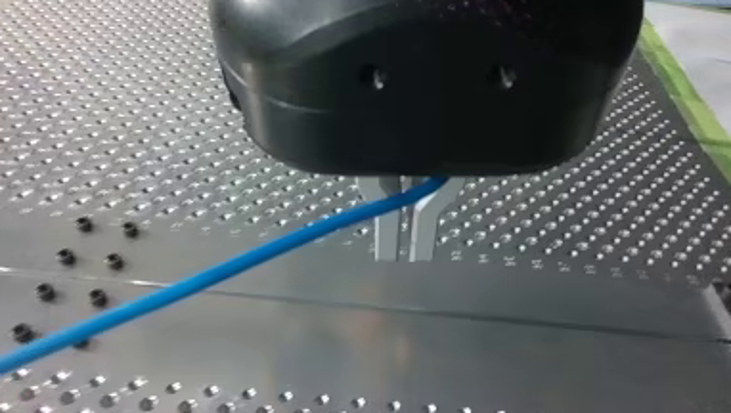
Question: what depth is the spot at pixel (224, 174) at
[m]
Answer: 0.454

Question: what depth is the spot at pixel (517, 249) at
[m]
Answer: 0.434

Question: what depth is the spot at pixel (169, 20) at
[m]
Answer: 0.646

Question: what depth is the spot at pixel (613, 274) at
[m]
Answer: 0.427

Question: what depth is the spot at pixel (92, 347) at
[m]
Answer: 0.322

Question: what depth is the spot at pixel (460, 316) at
[m]
Answer: 0.376

Question: is the camera less than 0.57 metres away from the spot at pixel (538, 289)
True or false?
Answer: True

Question: How far is the spot at pixel (517, 249) located from the spot at pixel (460, 316) (m)?
Answer: 0.087

